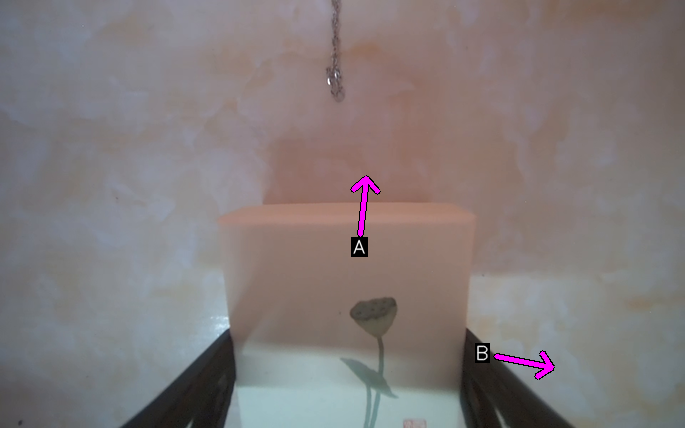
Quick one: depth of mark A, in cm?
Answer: 11.5
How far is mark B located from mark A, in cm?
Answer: 13.7
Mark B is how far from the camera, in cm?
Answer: 12.8
